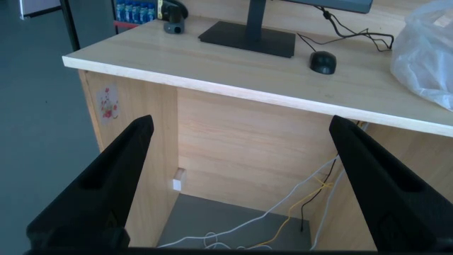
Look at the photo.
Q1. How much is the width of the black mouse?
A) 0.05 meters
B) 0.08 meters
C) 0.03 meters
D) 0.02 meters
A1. A)

